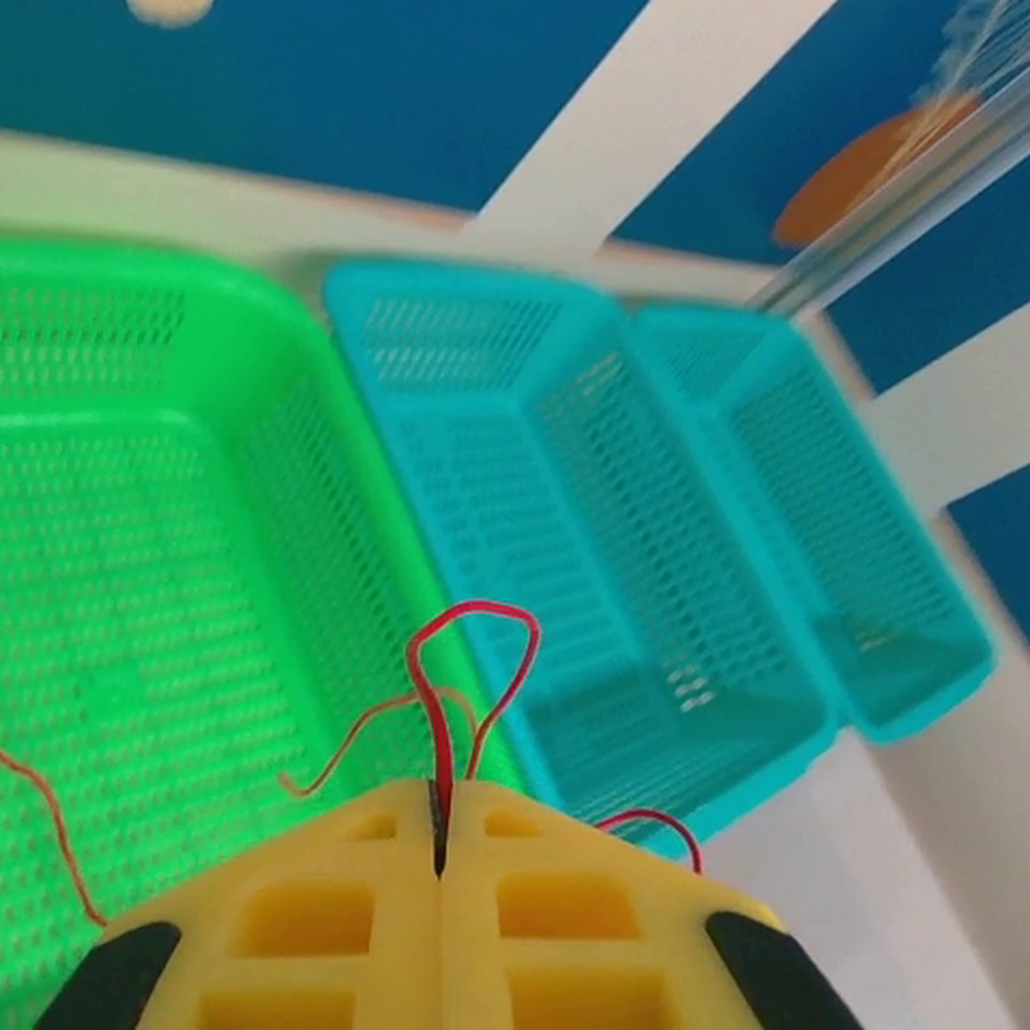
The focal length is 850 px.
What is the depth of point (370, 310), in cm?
49.8
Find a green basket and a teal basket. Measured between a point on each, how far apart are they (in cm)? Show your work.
Green basket: at (101, 460), depth: about 44.4 cm
Teal basket: at (659, 481), depth: about 59.1 cm
Difference across the image: about 33.4 cm
Depth difference = 59.1 - 44.4 = 14.7 cm
Straight-line distance = sqrt(difference across the image^2 + depth difference^2) = sqrt(33.4^2 + 14.7^2) = 36.5 cm
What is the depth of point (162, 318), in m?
0.430
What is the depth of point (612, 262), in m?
0.638
